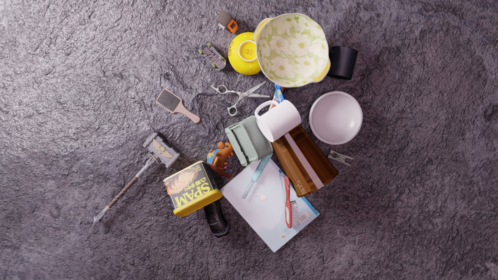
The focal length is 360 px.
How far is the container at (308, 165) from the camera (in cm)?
98.8
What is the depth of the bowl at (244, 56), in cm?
98.1
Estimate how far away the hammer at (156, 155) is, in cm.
102.6
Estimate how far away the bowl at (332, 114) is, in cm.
101.3
